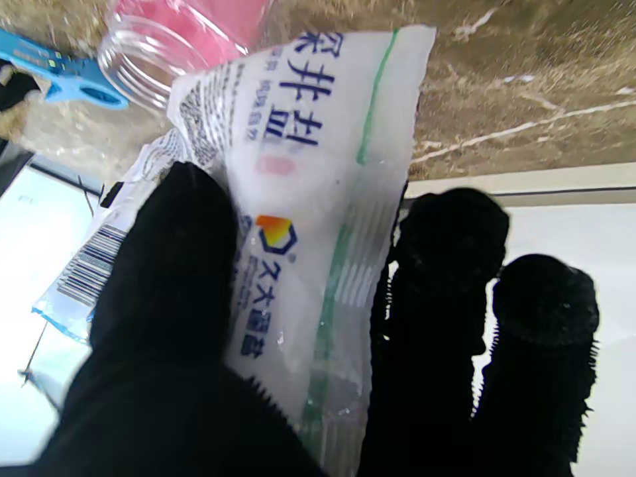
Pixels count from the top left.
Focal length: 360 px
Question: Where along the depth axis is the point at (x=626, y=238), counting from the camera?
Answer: 0.386 m.

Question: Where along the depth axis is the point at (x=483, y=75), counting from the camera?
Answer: 0.285 m.

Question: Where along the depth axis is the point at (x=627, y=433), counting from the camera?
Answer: 0.328 m.

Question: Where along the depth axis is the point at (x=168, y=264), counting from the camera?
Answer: 0.065 m.

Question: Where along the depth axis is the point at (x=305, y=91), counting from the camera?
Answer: 0.080 m.

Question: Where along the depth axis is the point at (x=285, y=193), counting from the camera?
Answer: 0.077 m.

